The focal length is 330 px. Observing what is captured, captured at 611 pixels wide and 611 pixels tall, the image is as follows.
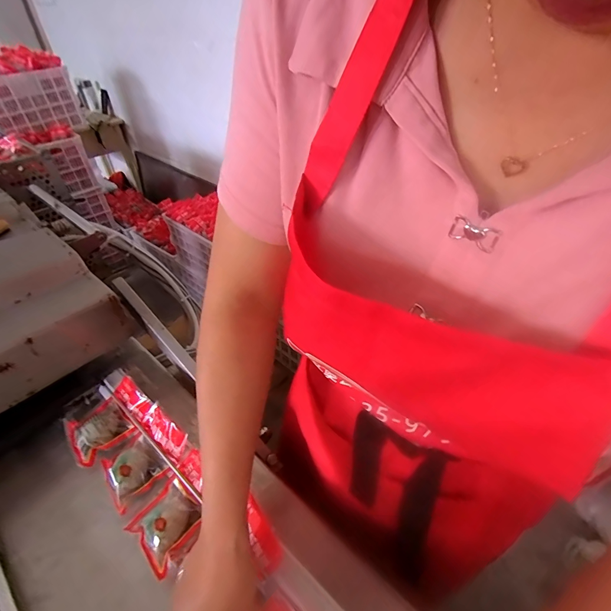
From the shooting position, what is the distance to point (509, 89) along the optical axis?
0.477 feet

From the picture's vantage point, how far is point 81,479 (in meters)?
0.461

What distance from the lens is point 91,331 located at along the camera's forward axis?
524 millimetres

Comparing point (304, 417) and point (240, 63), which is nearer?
point (240, 63)

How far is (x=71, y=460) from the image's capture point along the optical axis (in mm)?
484

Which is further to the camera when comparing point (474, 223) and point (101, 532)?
point (101, 532)

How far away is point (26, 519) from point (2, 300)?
12.17 inches

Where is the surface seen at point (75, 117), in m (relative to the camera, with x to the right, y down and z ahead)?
(-1.256, -1.027, 1.787)

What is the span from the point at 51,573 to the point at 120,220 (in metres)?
2.060

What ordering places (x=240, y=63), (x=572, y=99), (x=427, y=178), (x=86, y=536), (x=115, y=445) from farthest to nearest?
(x=115, y=445) → (x=86, y=536) → (x=240, y=63) → (x=427, y=178) → (x=572, y=99)

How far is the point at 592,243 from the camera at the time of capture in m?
0.134

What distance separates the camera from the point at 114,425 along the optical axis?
48.5cm

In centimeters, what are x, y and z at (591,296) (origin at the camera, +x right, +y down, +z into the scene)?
(11.8, -0.4, 13.5)

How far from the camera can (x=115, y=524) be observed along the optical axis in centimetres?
42.1

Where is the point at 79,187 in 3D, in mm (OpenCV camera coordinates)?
(-1235, -644, 1790)

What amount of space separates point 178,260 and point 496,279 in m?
1.811

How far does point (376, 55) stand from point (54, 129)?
2.172m

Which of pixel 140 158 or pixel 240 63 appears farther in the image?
pixel 140 158

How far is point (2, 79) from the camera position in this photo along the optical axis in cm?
149.9

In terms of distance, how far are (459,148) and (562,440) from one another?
0.153 metres

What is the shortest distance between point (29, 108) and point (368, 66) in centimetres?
223.3

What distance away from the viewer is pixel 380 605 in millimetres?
463

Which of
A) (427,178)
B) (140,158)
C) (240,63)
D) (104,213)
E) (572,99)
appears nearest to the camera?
(572,99)
